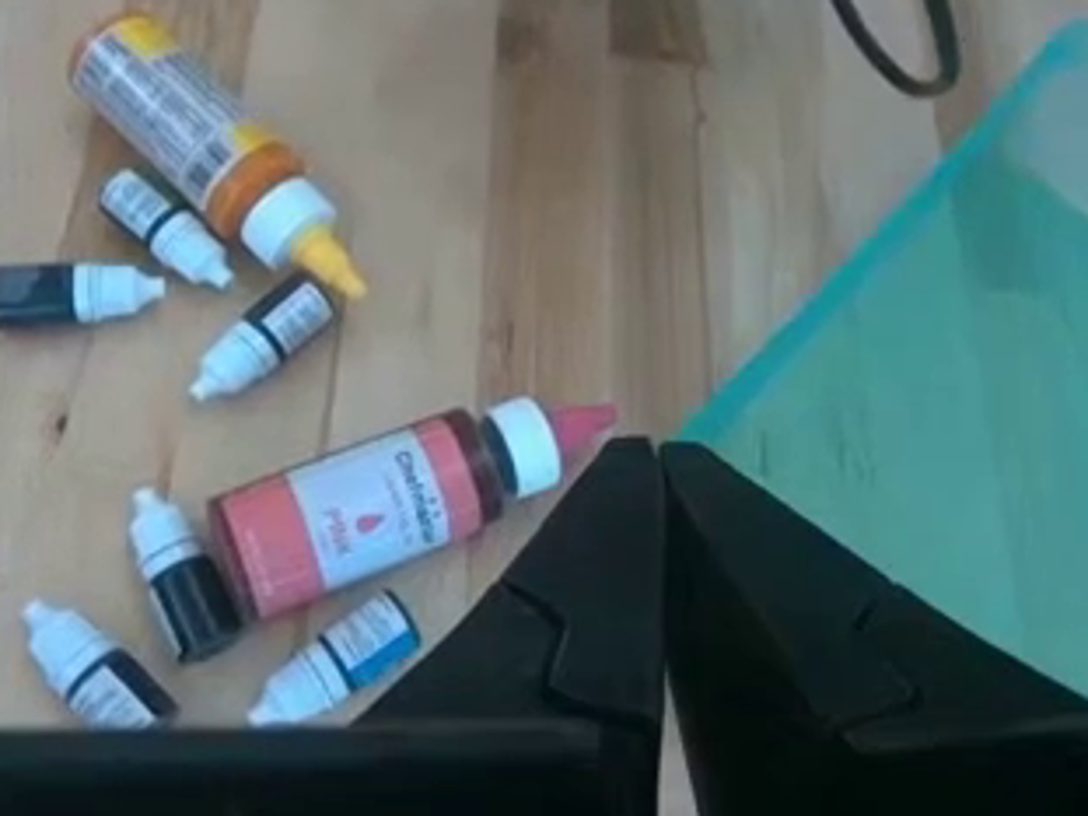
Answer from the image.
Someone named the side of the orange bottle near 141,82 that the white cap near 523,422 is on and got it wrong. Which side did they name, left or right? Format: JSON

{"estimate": "left"}

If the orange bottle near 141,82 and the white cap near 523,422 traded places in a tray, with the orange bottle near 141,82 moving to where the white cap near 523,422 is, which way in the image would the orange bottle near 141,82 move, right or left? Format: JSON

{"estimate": "right"}

